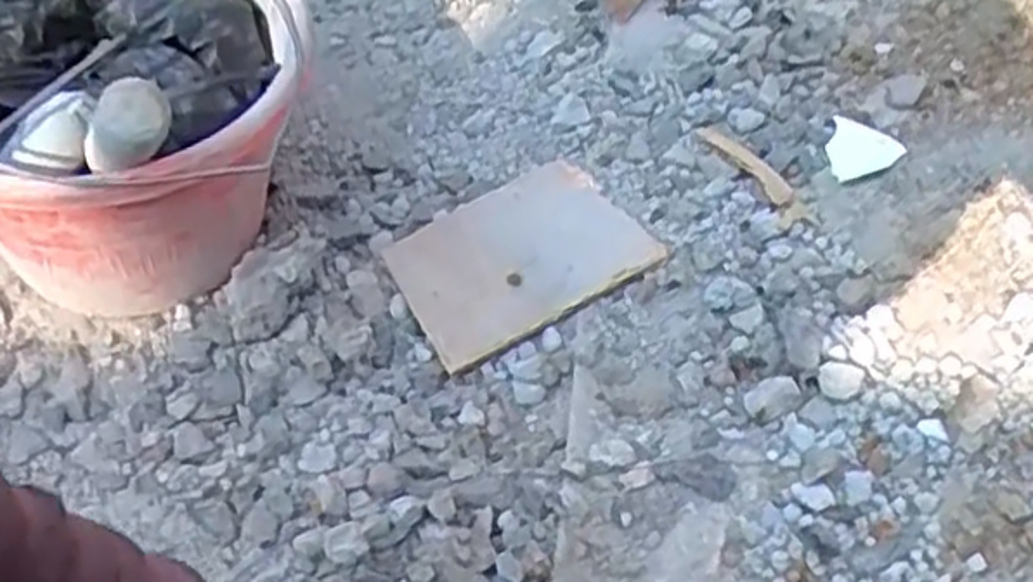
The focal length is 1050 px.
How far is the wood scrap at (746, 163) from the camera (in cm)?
70.3
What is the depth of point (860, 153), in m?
0.689
